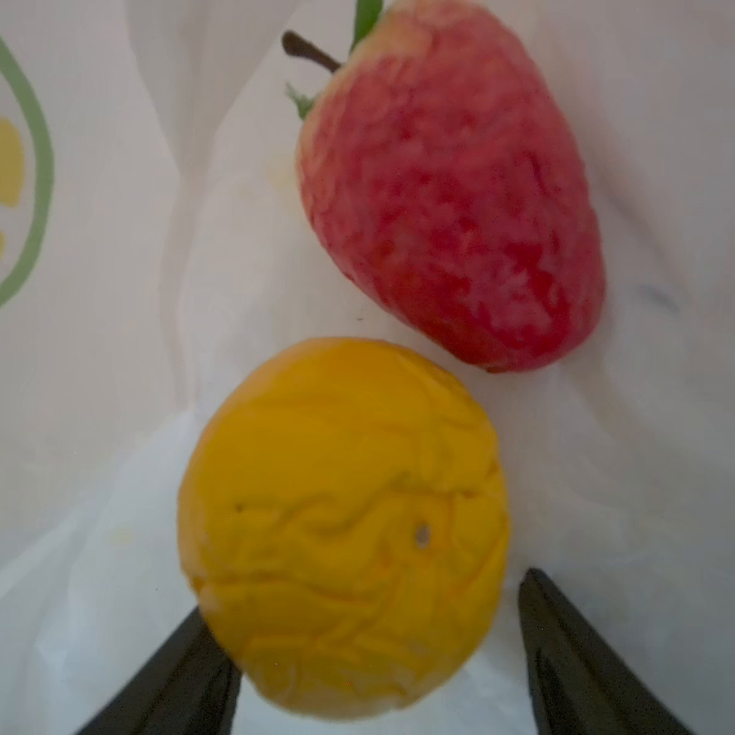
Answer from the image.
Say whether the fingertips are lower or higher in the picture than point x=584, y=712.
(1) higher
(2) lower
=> 1
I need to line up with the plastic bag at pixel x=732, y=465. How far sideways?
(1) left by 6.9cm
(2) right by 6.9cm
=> 2
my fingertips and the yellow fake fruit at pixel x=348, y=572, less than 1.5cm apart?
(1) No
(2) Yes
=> 1
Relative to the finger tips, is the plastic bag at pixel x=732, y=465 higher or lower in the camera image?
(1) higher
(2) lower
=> 1
